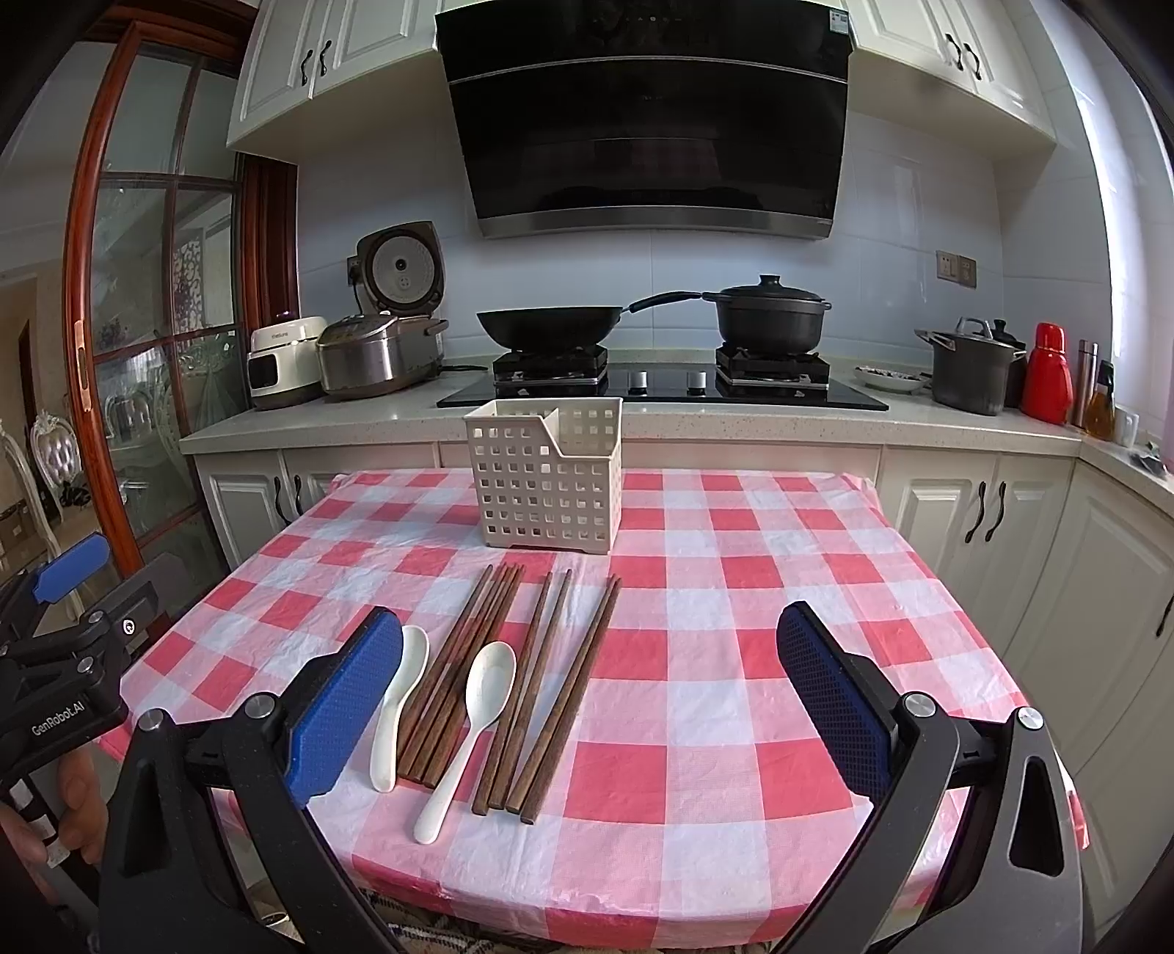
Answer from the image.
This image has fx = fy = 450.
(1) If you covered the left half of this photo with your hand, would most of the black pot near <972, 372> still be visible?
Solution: Yes
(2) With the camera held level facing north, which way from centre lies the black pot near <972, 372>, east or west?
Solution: East
